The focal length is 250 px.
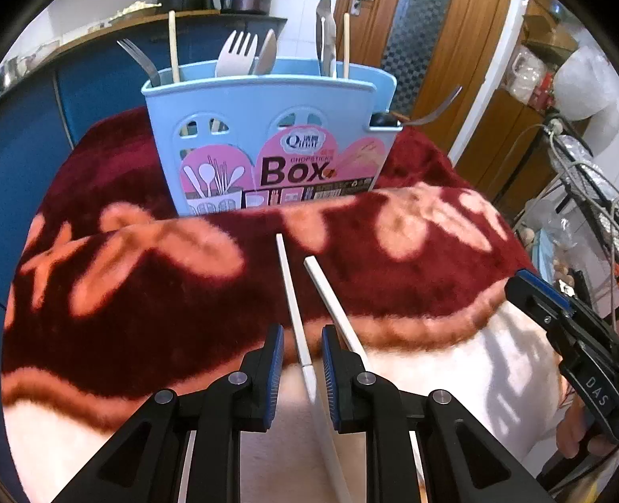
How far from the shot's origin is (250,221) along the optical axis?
0.588 feet

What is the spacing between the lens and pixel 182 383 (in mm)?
105

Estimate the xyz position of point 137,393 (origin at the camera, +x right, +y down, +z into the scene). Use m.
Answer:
(-0.096, 0.077, 0.094)

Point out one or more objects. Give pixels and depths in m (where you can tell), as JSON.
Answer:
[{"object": "red flowered blanket", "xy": [151, 282], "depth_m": 0.135}, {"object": "light blue utensil box", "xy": [271, 126], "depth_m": 0.139}, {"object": "fork handle", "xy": [435, 114]}, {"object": "wire rack", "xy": [589, 186]}]

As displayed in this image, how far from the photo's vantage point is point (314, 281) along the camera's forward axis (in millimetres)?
150

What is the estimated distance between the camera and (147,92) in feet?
0.31

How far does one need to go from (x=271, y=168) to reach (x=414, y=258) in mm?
127

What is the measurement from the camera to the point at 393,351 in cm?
13.5

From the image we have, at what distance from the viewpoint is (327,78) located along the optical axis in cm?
12.1

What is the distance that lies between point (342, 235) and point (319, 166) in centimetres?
5.6

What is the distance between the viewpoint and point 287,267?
0.499 feet

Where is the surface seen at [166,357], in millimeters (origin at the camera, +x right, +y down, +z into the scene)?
(-80, 58, 111)

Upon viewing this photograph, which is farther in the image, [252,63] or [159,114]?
[252,63]

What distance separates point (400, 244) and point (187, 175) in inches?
6.60

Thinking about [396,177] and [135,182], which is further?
[396,177]

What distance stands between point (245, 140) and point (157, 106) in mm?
61

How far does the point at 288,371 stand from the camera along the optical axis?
4.73 inches

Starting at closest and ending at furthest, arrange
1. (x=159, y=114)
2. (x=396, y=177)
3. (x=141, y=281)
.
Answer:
(x=159, y=114)
(x=141, y=281)
(x=396, y=177)
